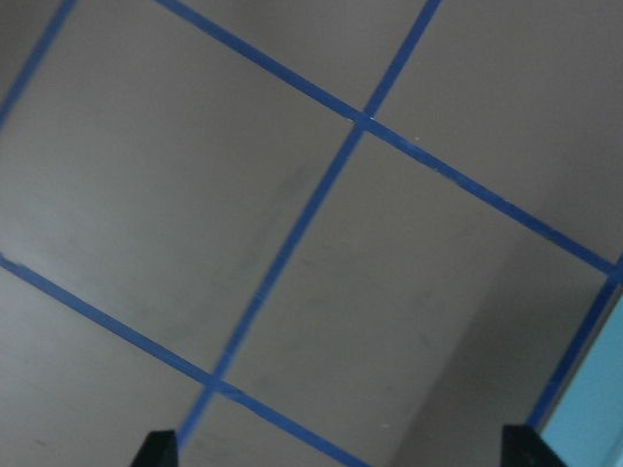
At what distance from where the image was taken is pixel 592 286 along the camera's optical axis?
0.44m

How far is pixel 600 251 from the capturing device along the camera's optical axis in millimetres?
439

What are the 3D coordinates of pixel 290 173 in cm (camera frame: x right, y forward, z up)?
(-1.7, 43.1, 4.9)

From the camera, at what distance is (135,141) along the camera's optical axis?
0.43 metres

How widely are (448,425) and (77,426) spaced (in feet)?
1.00

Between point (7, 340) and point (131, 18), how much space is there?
11.02 inches

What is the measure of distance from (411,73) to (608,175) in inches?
7.18

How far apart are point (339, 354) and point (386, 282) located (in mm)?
70

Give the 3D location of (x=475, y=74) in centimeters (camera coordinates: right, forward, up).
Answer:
(13.4, 43.6, 12.9)

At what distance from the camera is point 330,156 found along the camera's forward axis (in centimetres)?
43.2

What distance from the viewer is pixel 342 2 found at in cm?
43.3

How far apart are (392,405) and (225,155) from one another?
246mm

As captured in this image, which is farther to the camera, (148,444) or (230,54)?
(230,54)

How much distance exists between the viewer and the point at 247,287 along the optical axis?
0.43m

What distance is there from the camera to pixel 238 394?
0.43 meters

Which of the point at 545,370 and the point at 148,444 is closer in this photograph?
the point at 148,444

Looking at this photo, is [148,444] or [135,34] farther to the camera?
[135,34]

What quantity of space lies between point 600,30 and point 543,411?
1.040 feet

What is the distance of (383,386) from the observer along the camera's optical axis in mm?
433

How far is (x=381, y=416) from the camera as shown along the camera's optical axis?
0.43m

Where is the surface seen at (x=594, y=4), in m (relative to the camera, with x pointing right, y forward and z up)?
(0.232, 0.439, 0.188)
